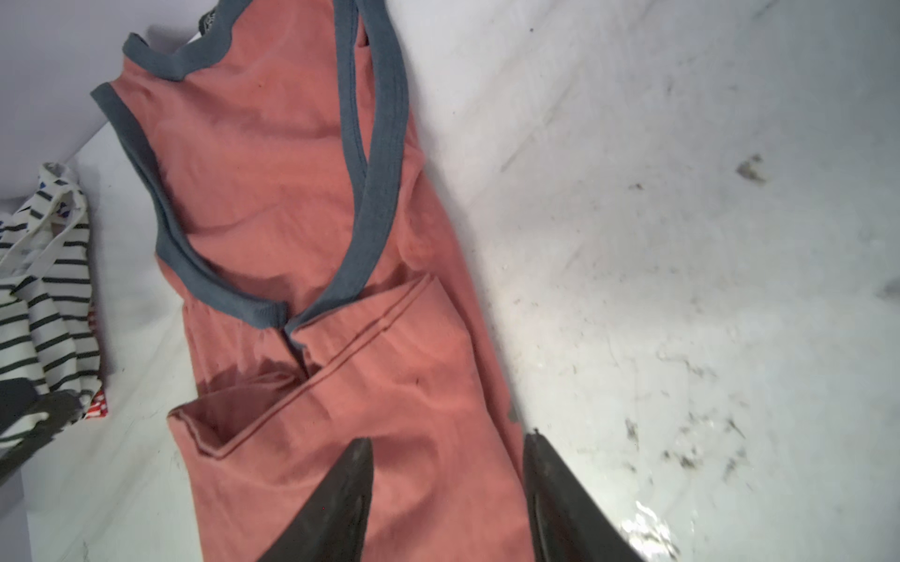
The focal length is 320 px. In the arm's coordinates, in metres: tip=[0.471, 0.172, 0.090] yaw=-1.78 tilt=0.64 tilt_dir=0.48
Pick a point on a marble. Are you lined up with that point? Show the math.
Marble: pixel (692, 291)
Where the gripper would land if lowered vertically: (503, 390)
Gap right in the image ≈ 0.076 m
Gap up in the image ≈ 0.047 m
Image right, in the arm's axes = (cos(yaw), sin(yaw)) = (cos(-1.78), sin(-1.78)) = (-0.208, -0.978)
Image up, in the arm's axes = (-sin(yaw), cos(yaw)) = (0.978, -0.208)
Move = gap right × image right + gap up × image up = 0.076 × (-0.208, -0.978) + 0.047 × (0.978, -0.208) = (0.030, -0.084) m
New position = tip + move = (0.471, 0.172) + (0.030, -0.084) = (0.501, 0.088) m
Distance to move = √(0.030² + (-0.084)²) = 0.089 m
Lined up (within 0.02 m)? 0.089 ≥ 0.02, so no
